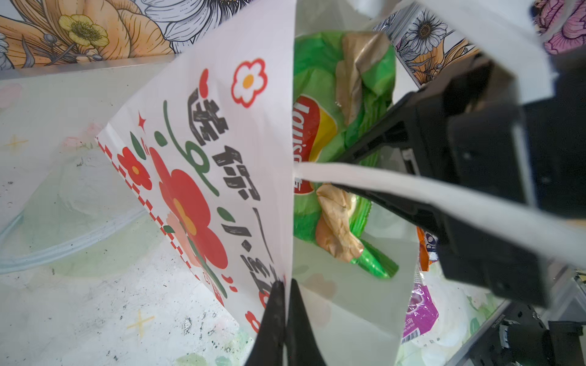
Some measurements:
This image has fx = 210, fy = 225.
From the lens, the surface at (475, 150) is about six centimetres away.
Comparing how far the surface at (228, 182) and the surface at (122, 310) are from the camera, the nearer is the surface at (228, 182).
Looking through the camera, the surface at (126, 312) is about twenty-eight centimetres away.
The image puts the surface at (214, 87) at a depth of eight centimetres.
The surface at (180, 32) lies at roughly forty-four centimetres from the camera.
The surface at (64, 13) sits thirty-four centimetres from the camera.
Straight-line distance, the surface at (475, 150) to the surface at (64, 13): fifty-six centimetres.
